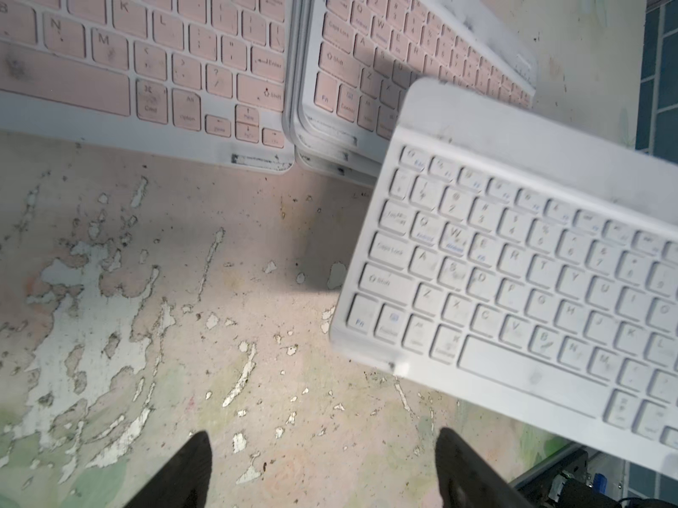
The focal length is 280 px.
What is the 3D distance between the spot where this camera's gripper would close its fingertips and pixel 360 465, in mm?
175

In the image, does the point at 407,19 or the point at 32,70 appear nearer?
the point at 32,70

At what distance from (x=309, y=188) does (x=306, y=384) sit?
12.9 cm

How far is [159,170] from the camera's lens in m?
0.149

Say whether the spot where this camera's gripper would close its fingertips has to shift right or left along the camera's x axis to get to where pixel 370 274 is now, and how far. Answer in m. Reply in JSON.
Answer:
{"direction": "right", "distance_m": 0.021}

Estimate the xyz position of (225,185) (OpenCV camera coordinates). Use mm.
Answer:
(-67, -37, 167)

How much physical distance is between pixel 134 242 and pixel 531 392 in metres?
0.224

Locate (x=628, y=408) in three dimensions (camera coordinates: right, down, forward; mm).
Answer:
(156, 78, 158)

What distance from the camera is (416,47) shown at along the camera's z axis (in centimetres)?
21.1

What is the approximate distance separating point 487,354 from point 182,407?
0.173 m

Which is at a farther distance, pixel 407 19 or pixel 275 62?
pixel 407 19

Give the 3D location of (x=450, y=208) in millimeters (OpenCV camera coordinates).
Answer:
(59, -22, 156)

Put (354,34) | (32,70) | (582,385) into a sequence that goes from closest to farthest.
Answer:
(32,70) → (582,385) → (354,34)

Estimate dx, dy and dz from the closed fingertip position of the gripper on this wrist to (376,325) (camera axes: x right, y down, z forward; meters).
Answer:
(0.024, -0.018, 0.058)

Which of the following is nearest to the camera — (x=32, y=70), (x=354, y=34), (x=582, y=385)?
(x=32, y=70)

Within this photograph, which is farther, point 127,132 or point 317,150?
point 317,150

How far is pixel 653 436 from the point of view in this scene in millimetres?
157

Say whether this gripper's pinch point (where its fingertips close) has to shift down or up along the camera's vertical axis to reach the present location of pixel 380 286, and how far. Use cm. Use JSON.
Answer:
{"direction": "up", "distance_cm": 3.7}

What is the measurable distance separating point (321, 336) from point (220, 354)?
7.0 centimetres

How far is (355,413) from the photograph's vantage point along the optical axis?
0.223 metres

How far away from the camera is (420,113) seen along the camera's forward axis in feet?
0.517

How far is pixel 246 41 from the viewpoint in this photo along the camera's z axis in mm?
168

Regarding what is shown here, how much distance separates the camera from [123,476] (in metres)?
0.142

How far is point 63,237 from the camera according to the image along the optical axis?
12.9 cm

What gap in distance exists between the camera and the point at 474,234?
0.156 metres

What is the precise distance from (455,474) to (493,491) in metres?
0.015

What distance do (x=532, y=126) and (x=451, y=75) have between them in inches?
3.90
